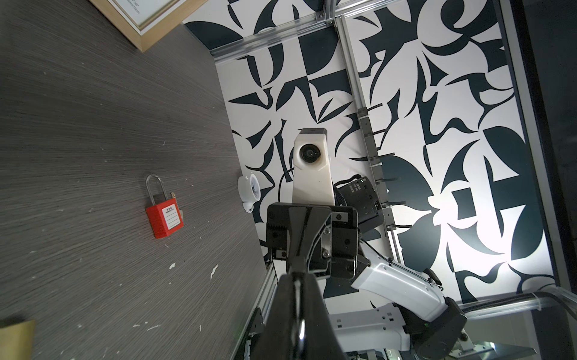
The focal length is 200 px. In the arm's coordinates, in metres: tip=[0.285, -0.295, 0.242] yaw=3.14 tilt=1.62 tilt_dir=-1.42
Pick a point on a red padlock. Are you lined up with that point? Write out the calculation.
Red padlock: pixel (165, 218)
Spot straight below the gripper: (293, 288)
Offset right in the image ≈ 0.013 m (measured parallel to the ground, though from here the point appears left of the landing spot)
Offset up in the image ≈ 0.187 m
Image right, in the arm's axes = (cos(yaw), sin(yaw)) = (cos(3.14), sin(3.14)) = (-1.000, 0.002)
Image up, in the arm's axes = (-sin(yaw), cos(yaw)) = (-0.002, -1.000)
Move = offset right · image right + offset up · image up = 0.013 · (-1.000, 0.002) + 0.187 · (-0.002, -1.000) = (-0.013, -0.187) m
Target = tip + move = (0.285, -0.295) + (-0.013, -0.187) = (0.272, -0.482) m
Distance to move = √((-0.013)² + (-0.187)²) = 0.187 m
Lined up (within 0.02 m)? 0.187 ≥ 0.02, so no
